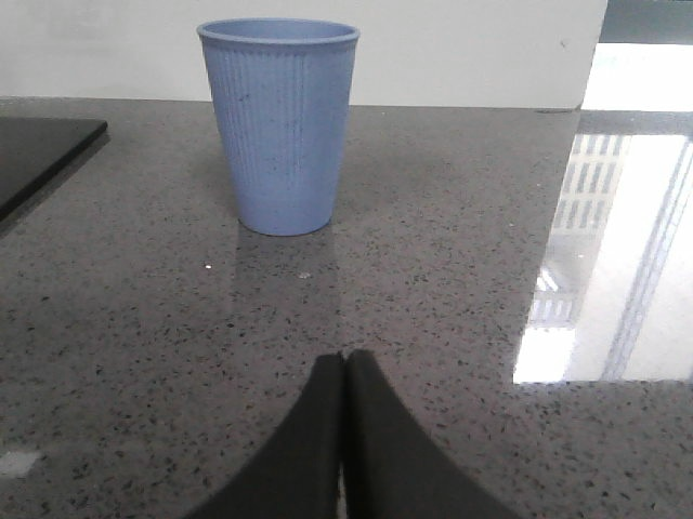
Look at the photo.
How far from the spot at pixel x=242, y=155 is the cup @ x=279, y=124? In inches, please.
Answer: Best guess: 1.1 inches.
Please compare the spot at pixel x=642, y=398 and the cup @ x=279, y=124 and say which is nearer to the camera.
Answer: I'd say the spot at pixel x=642, y=398.
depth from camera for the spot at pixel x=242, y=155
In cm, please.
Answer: Looks like 27.7 centimeters.
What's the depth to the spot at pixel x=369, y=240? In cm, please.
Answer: Roughly 30.6 centimeters.
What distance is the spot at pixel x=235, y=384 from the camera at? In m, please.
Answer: I'd say 0.204 meters.
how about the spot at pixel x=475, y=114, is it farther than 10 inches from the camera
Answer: yes
